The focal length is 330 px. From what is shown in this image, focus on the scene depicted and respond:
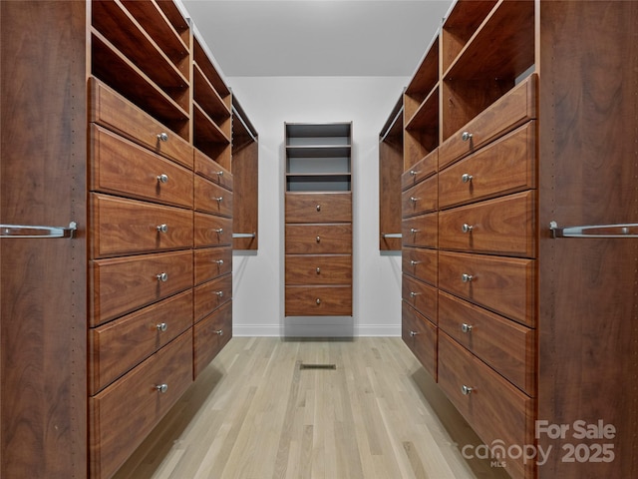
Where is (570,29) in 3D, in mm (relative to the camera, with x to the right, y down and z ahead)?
(626, -522, 814)

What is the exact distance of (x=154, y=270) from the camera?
1.14 meters

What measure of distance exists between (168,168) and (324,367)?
1.57 meters

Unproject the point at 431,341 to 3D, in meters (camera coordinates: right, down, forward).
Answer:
(0.52, 0.47, 1.51)

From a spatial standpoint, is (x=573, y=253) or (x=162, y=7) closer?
(x=573, y=253)

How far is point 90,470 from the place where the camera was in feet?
2.73

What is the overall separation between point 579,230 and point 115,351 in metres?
1.22

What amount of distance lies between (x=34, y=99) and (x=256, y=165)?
2.07 meters

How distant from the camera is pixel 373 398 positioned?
1724 mm

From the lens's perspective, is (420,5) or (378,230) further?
(378,230)

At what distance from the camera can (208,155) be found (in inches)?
86.2

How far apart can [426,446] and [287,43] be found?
2656 millimetres

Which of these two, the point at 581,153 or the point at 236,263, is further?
the point at 236,263

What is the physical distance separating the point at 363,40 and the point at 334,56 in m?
0.27

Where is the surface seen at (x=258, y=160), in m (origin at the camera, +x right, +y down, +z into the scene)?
(-0.53, -0.70, 2.89)

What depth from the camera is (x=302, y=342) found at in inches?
107

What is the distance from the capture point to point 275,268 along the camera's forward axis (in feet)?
9.52

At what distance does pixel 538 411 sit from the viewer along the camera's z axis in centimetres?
81

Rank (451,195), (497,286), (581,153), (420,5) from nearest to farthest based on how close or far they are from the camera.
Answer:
(581,153) < (497,286) < (451,195) < (420,5)

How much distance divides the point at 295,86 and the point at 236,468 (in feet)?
9.06

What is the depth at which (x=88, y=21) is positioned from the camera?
2.78 feet

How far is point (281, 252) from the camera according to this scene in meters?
2.91

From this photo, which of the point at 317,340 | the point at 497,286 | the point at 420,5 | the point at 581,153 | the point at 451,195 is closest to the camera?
the point at 581,153
